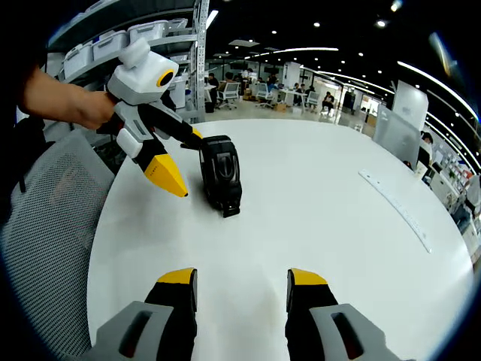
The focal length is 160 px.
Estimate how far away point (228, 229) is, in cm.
19.9
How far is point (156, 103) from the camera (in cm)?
17.7
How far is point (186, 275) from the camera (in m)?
0.088
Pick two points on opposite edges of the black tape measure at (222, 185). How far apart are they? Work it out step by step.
True size ~ 11.6 cm
Endpoints: (215, 136), (227, 216)
Size in the image = sqrt((227 - 215)**2 + (216 - 136)**2) = 81 px
